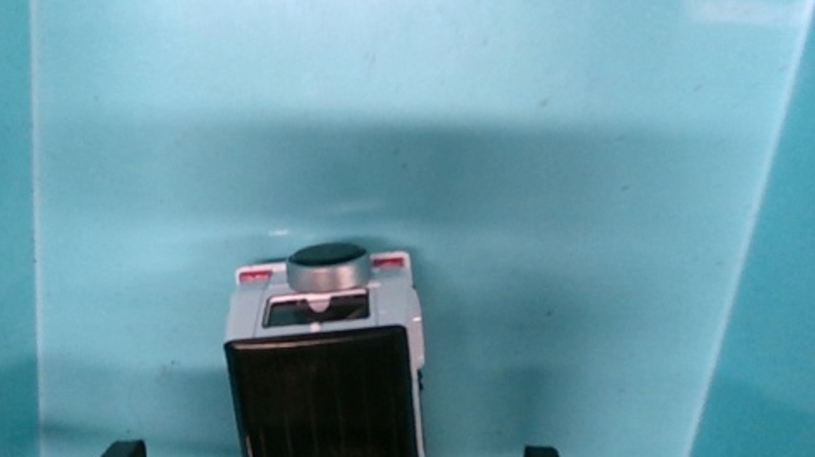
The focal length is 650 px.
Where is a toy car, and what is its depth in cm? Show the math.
Location: (325, 324)
Edges: (242, 446), (421, 430)
Span in pixels = √((421 - 242)² + (446 - 430)²) = 180 px
Actual span ≈ 4.4 cm
Distance = focal length · actual span / span in pixels = 650 · 4.4 / 180 = 15.9 cm
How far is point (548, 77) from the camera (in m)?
0.185
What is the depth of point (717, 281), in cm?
20.4
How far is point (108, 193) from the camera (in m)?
0.187
